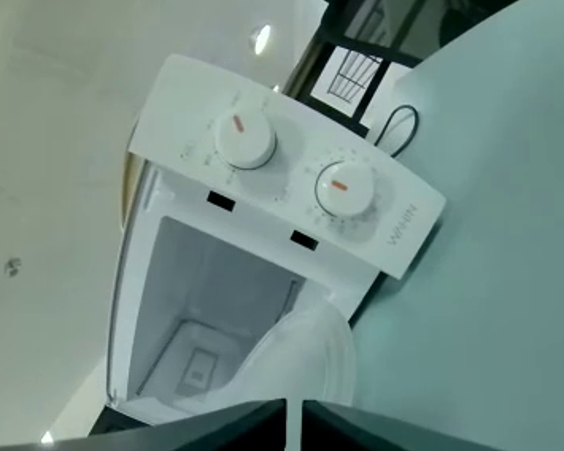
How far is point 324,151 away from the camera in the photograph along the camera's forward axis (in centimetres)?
18.9

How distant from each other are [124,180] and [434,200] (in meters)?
0.330

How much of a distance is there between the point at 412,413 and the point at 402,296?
11.2 cm

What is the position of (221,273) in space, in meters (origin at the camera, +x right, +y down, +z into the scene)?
(-0.135, 0.104, 0.519)

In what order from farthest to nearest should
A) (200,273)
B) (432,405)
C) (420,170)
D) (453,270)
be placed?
(200,273)
(420,170)
(453,270)
(432,405)

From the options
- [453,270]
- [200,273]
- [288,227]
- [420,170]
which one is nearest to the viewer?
[453,270]

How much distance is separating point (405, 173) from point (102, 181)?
4155 mm

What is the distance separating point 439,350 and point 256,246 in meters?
0.181

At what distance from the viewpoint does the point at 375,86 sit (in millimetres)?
737

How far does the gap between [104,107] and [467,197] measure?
12.922 feet

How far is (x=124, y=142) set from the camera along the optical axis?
339.9 cm

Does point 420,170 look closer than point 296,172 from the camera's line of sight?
No

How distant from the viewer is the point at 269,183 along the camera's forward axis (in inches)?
7.56

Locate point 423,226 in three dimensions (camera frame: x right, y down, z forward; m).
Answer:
(0.125, -0.004, 0.196)

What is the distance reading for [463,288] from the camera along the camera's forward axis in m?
0.150

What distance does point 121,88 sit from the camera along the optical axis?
289.6 cm

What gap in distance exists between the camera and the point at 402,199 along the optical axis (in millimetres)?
194

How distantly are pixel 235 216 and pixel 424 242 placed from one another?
18.6 cm

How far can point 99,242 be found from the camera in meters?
3.329

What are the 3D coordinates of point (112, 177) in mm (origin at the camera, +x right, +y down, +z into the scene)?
(-2582, -846, 3384)

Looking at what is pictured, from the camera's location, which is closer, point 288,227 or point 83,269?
point 288,227

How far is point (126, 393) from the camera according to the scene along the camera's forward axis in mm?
259

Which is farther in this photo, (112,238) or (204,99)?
(112,238)
